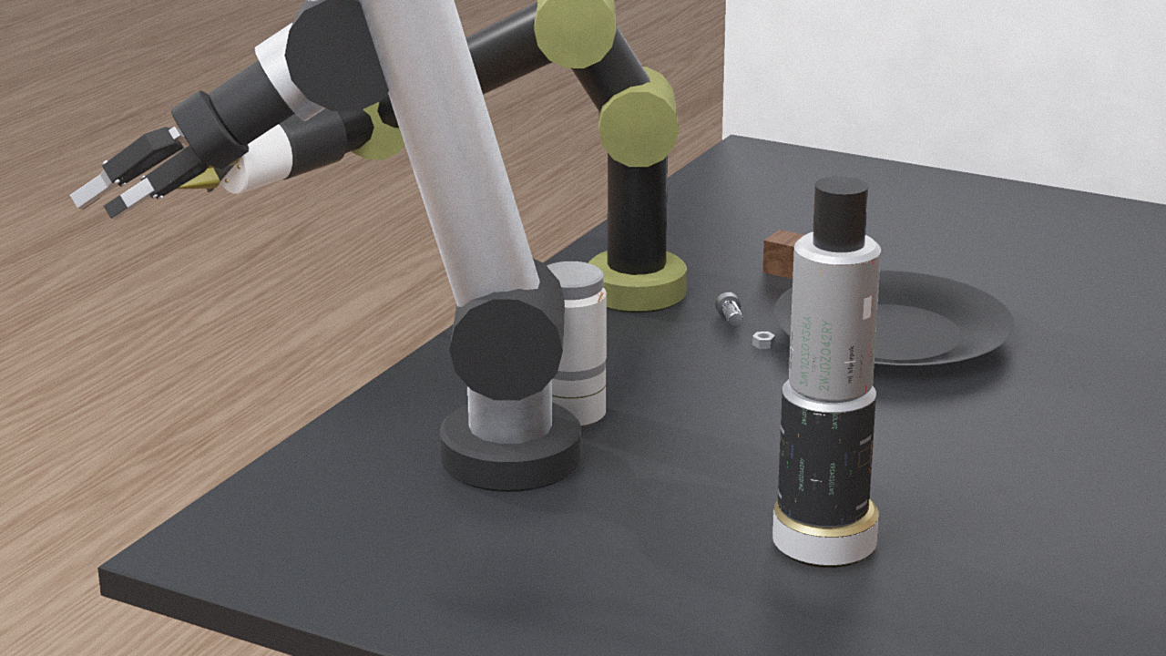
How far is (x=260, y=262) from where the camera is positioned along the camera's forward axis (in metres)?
4.152

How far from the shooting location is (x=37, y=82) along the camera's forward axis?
5.301m

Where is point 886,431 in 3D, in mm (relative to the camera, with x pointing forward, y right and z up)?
(1858, 278, -95)

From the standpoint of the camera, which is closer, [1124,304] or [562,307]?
[562,307]

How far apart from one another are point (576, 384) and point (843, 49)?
33.68 inches

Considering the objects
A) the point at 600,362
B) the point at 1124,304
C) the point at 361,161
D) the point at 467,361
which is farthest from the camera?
the point at 361,161

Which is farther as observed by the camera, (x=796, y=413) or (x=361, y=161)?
(x=361, y=161)

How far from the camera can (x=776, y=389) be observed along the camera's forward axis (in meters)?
1.939

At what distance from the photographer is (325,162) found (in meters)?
2.193

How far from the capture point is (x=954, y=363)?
1.991m

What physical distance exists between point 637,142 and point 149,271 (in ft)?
7.450

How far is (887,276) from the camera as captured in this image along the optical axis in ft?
7.044

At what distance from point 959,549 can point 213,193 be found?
3.118 metres

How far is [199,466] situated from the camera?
3.337 metres

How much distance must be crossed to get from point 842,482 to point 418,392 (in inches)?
19.48

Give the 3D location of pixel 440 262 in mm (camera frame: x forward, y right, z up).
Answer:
(4149, -291, 133)

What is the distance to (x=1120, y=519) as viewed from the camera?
5.600 ft
